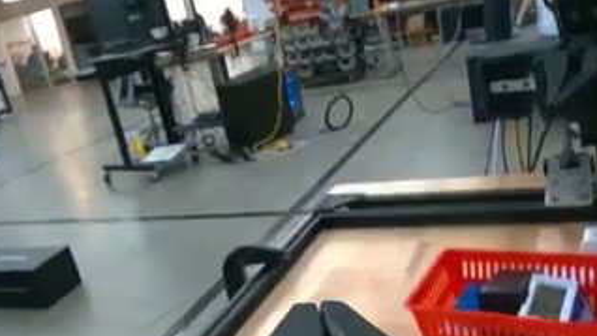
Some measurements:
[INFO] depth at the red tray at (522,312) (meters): 0.47
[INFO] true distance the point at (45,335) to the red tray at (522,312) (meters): 2.43
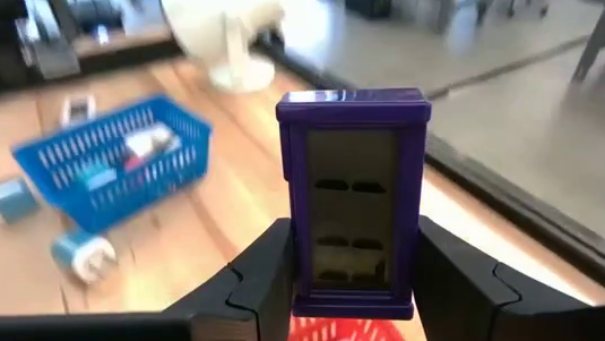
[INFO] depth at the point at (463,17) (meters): 3.40
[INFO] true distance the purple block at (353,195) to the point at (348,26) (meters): 3.36
